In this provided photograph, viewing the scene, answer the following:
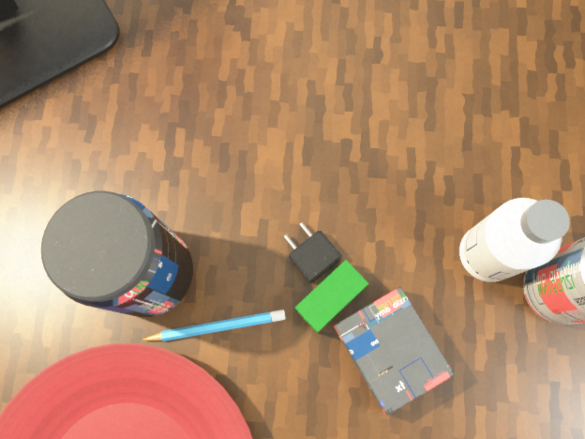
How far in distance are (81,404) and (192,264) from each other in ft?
0.516

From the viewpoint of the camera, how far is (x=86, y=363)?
50.3cm

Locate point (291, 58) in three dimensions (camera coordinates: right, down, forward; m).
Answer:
(-0.002, -0.167, 0.587)

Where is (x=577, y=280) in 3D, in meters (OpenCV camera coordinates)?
(0.210, 0.045, 0.418)

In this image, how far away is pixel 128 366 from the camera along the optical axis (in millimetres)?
504

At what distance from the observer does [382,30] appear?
1.941 feet

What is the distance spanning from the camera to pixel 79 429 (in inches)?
19.87

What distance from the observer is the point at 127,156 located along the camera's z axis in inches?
22.33

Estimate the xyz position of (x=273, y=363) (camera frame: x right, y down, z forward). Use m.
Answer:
(-0.018, 0.131, 0.517)

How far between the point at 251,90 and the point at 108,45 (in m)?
0.158

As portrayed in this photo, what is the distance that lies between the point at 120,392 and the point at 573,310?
390mm

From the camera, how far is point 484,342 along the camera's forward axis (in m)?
0.516

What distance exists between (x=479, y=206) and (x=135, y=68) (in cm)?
37.6

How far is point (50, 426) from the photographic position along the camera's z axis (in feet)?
1.646

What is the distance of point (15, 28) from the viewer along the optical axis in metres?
0.593

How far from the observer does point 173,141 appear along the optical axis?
56.9 cm
